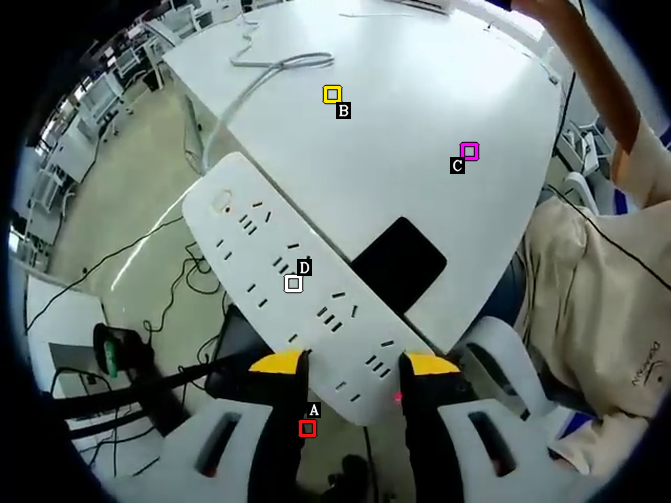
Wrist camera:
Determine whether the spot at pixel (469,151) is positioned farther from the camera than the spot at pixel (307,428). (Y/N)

N

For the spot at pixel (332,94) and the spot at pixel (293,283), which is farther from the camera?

spot at pixel (332,94)

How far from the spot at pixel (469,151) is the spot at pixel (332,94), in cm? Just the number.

15.9

